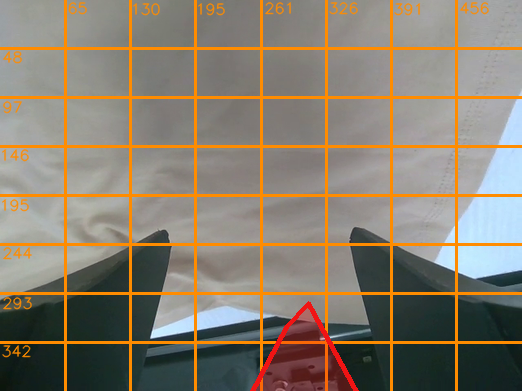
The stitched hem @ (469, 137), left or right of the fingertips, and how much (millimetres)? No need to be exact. The sideways correction needed to align the end effector with the stitched hem @ (469, 137) is 116 mm to the right.
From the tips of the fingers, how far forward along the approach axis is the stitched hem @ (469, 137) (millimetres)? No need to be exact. Along where the gripper points, the separation between its tips and the stitched hem @ (469, 137) is 56 mm.
